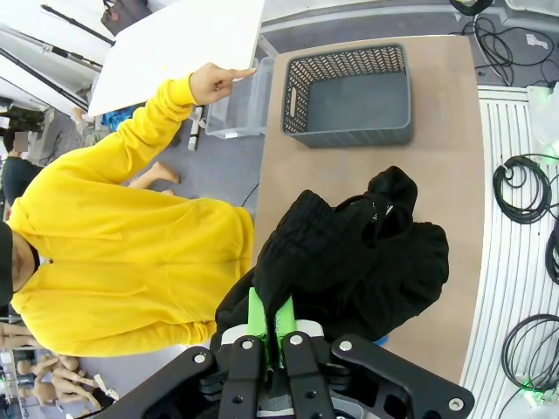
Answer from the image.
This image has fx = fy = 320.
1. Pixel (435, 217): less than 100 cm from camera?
Yes
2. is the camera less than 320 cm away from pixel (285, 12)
Yes
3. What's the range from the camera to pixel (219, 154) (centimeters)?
218
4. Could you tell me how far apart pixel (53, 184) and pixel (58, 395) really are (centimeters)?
343
